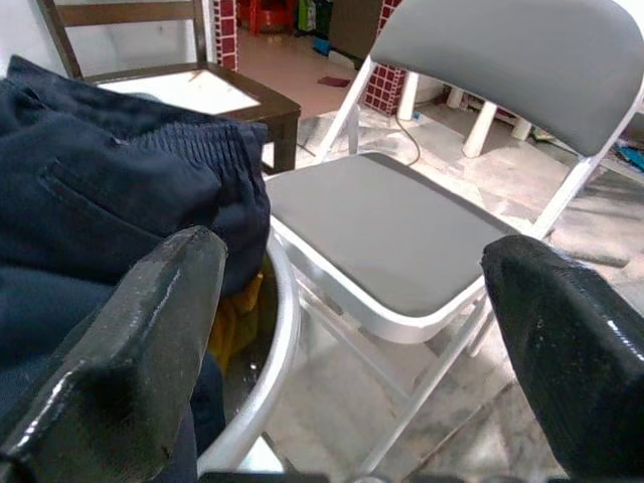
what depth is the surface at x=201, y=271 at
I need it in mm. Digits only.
87
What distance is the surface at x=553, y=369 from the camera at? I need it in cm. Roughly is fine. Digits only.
7
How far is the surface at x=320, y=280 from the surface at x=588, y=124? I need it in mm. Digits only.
413
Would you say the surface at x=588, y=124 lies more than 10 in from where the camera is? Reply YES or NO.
YES.
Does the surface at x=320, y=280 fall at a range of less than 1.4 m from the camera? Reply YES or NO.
YES.
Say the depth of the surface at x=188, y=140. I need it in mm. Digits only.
236
